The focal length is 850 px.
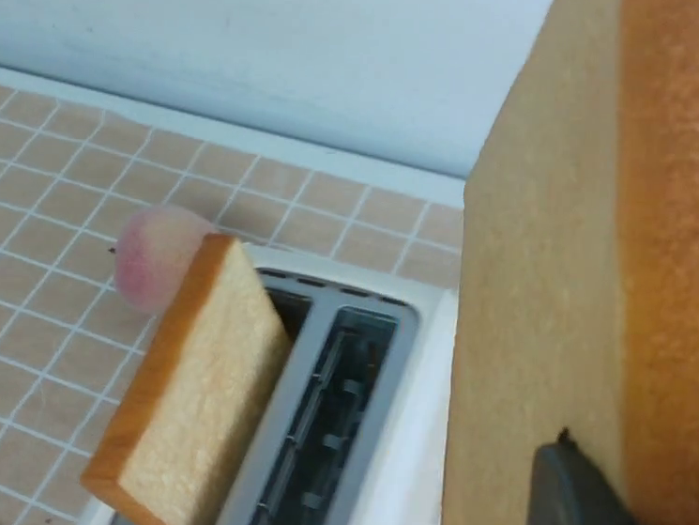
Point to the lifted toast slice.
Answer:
(608, 272)

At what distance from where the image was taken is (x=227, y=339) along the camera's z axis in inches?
13.09

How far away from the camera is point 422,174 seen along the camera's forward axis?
2.148 feet

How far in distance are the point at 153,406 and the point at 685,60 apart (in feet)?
0.786

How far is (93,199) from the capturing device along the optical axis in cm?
67.2

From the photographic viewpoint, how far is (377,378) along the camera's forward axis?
0.360 meters

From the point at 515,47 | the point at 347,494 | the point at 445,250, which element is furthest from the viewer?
the point at 445,250

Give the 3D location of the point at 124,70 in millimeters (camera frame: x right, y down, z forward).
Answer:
(-191, -162, 717)

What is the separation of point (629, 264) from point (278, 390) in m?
0.280

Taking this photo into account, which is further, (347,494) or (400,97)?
(400,97)

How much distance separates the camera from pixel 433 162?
660mm

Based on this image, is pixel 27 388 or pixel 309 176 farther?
pixel 309 176

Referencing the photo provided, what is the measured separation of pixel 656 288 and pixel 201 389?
9.75 inches

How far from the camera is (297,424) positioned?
0.353m

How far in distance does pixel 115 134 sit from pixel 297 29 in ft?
0.664

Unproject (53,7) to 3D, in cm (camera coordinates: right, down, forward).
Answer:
(-24.1, -20.8, 69.0)

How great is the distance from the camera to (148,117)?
0.726 m

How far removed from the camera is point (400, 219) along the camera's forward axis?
2.062 ft
